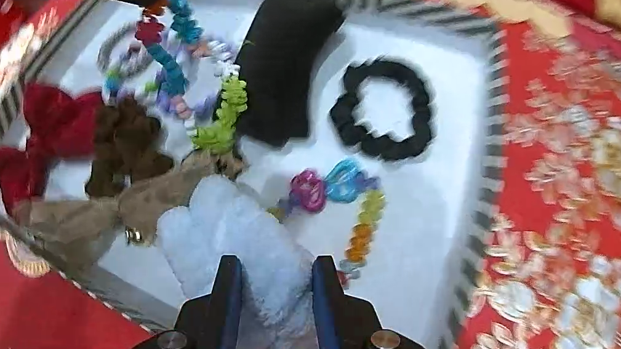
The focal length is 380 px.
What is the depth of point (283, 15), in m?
0.22
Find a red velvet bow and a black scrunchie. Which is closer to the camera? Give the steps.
Red velvet bow: pixel (61, 122), depth ≈ 23.5 cm
Black scrunchie: pixel (383, 148), depth ≈ 19.5 cm
Comparison: 19.5 < 23.5
Closer to the camera: black scrunchie
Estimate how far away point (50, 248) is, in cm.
18.1
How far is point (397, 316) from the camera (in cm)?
16.0
